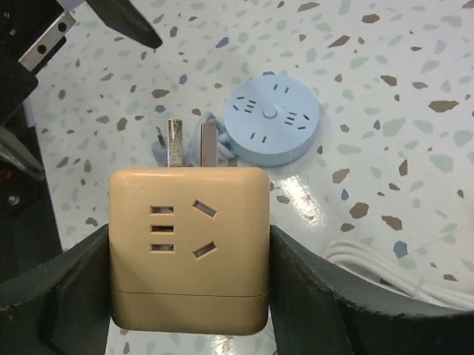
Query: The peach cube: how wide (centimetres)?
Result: Approx. 5.3 cm
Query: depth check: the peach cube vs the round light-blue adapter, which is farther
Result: The round light-blue adapter
